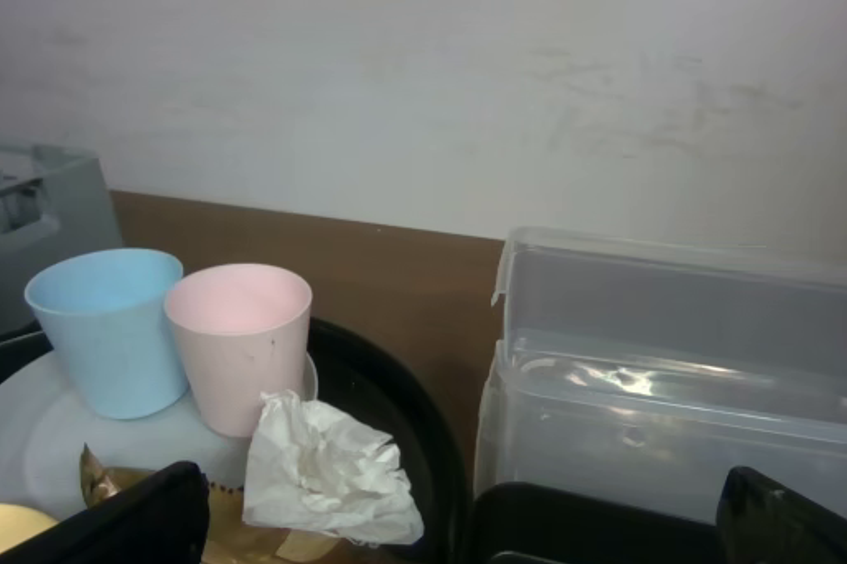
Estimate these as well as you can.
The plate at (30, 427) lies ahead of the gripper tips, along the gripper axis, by 17 cm.
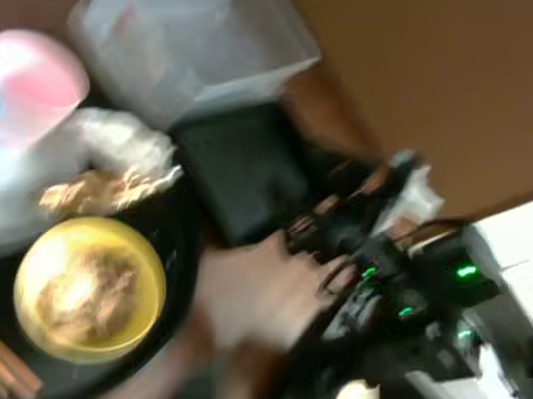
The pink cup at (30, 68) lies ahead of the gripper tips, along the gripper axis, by 31 cm.
